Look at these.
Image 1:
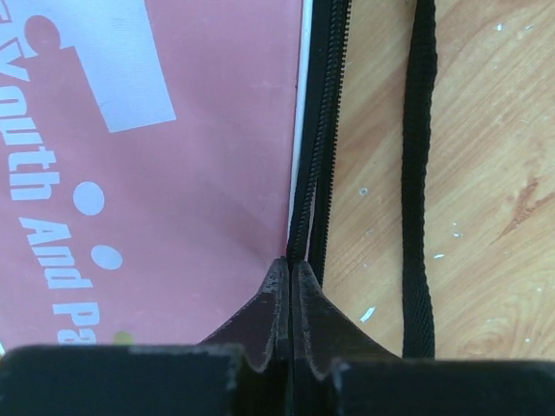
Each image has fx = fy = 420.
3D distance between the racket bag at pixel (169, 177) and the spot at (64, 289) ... 72 mm
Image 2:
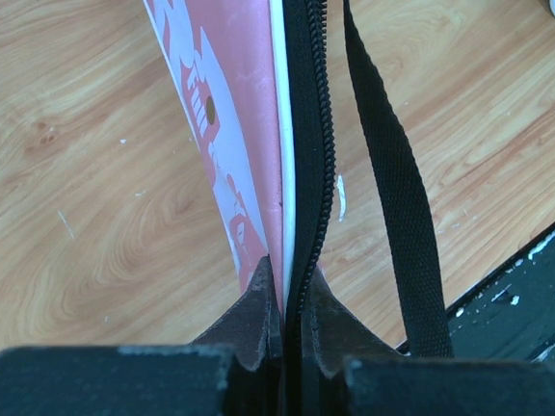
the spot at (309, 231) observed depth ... 99 mm
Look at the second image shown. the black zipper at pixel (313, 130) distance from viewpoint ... 99 mm
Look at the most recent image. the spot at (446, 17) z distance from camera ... 313 mm
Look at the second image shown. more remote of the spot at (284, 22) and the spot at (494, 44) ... the spot at (494, 44)
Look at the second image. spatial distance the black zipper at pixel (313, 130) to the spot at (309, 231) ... 24 mm
